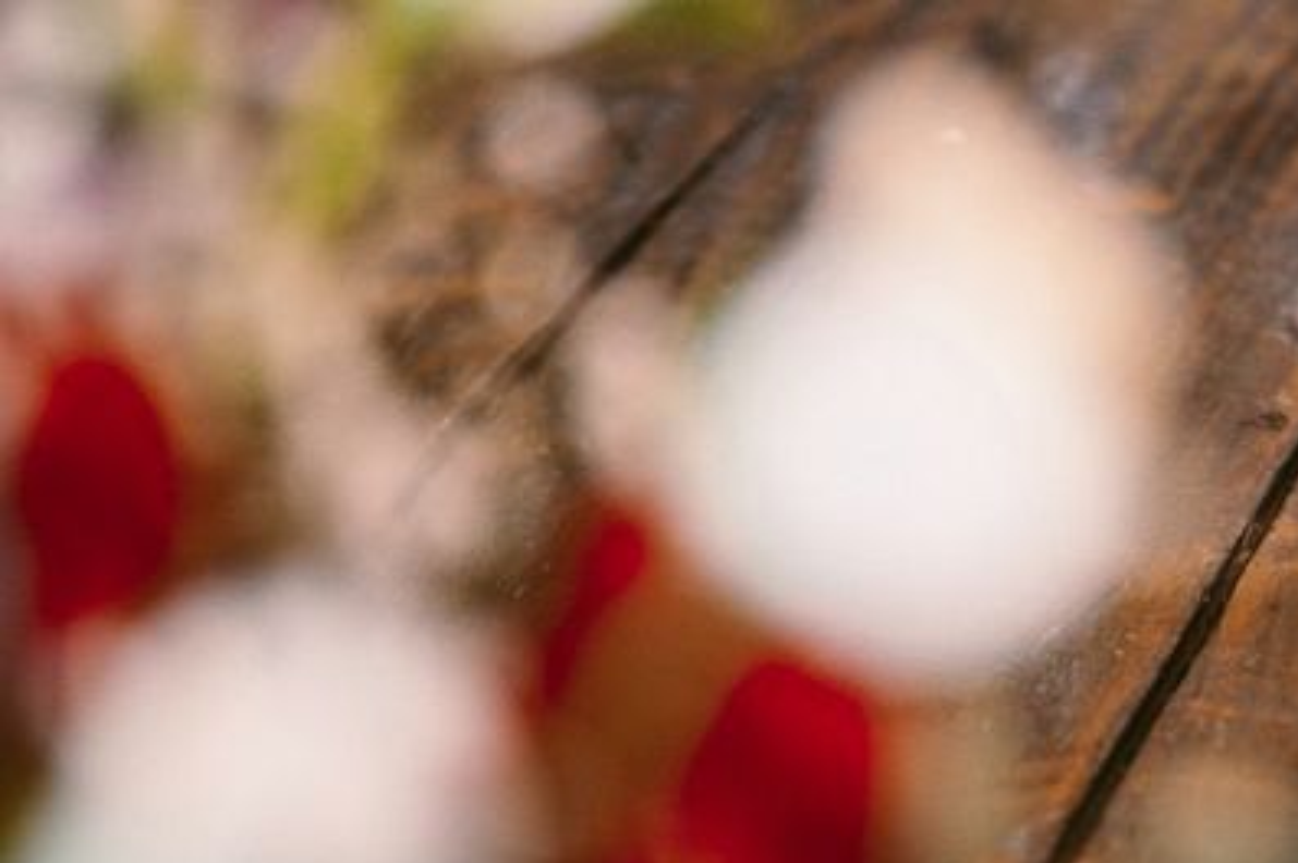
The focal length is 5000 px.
Question: How wide must the gripper open to fit around the blurred flower located at (930, 390)?
Answer: approx. 5.4 centimeters

